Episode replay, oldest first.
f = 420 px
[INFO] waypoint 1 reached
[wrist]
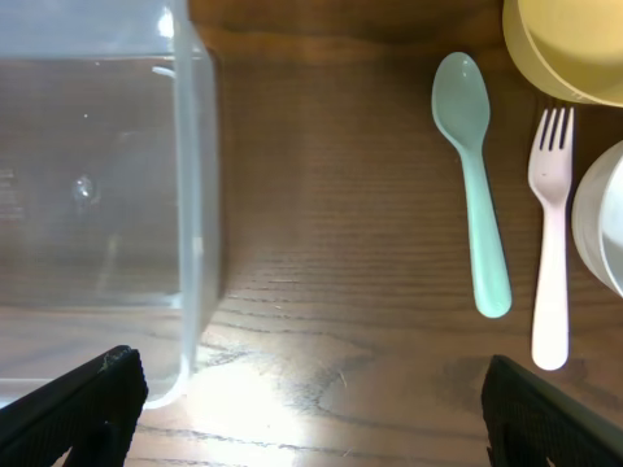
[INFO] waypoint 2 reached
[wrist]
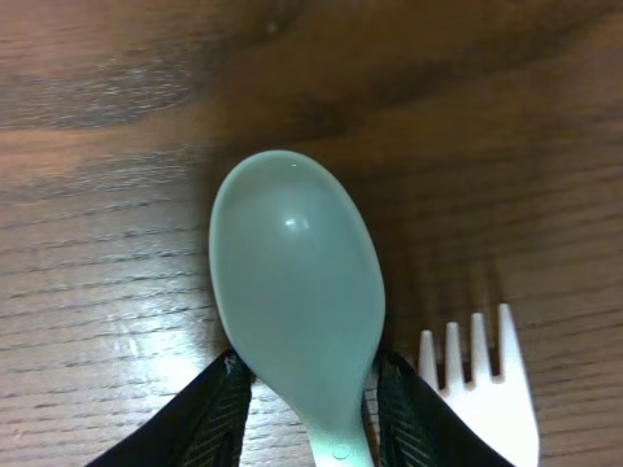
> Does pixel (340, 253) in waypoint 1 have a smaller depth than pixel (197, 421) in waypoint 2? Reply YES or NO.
NO
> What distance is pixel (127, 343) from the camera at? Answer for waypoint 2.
3.8 in
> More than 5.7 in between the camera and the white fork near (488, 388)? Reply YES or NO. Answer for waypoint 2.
NO
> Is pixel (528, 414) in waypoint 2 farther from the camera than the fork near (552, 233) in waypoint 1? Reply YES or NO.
NO
